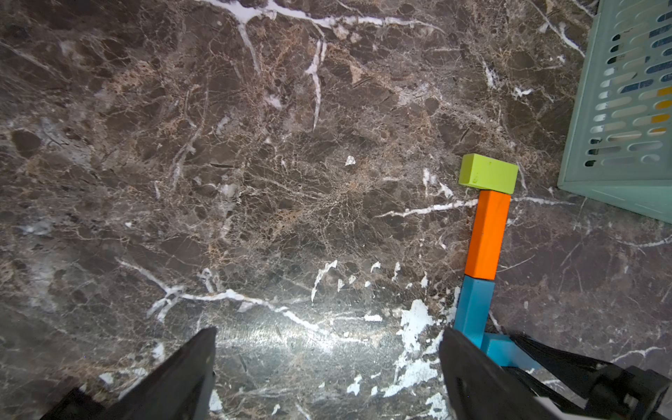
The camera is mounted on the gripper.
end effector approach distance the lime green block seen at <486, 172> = 17.4 centimeters
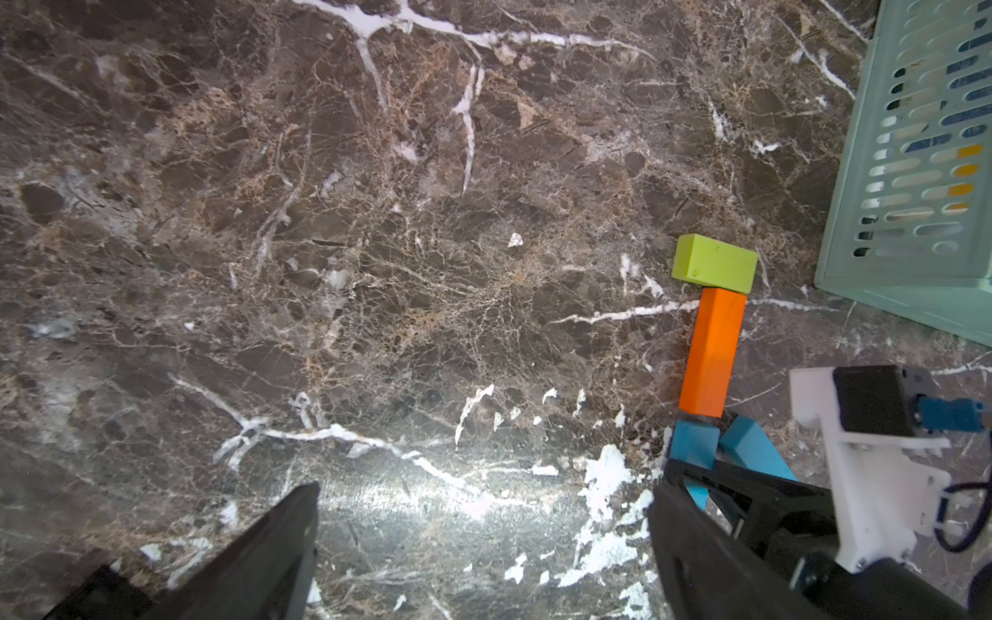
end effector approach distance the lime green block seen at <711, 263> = 17.6 centimeters
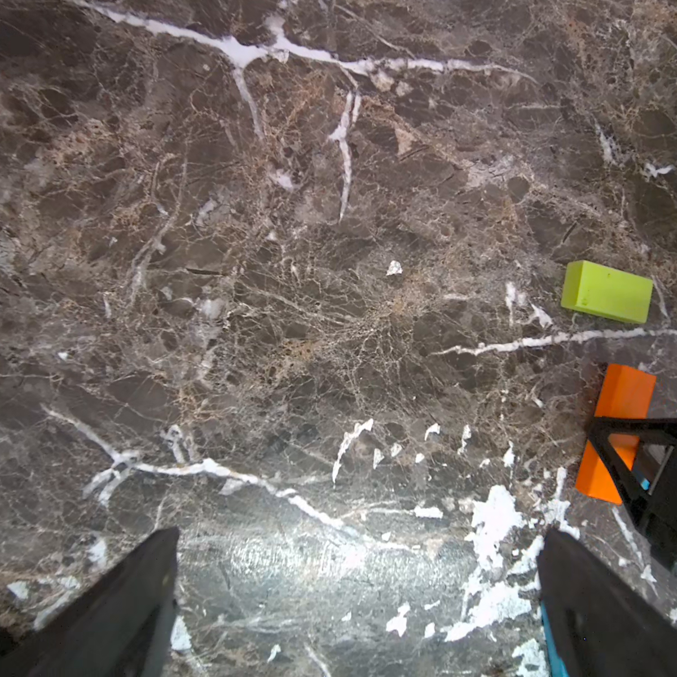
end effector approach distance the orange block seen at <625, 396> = 15.7 centimeters
